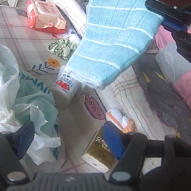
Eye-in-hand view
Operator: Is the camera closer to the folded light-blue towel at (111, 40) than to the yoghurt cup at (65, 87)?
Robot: yes
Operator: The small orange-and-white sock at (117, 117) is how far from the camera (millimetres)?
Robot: Close to 376 millimetres.
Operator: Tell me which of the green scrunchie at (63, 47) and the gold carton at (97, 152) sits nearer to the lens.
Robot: The gold carton.
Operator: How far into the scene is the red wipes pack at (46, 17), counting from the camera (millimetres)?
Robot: 493 millimetres or so.
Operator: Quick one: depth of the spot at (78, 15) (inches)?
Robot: That's 21.2 inches.
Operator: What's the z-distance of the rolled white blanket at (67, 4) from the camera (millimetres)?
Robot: That's 573 millimetres.
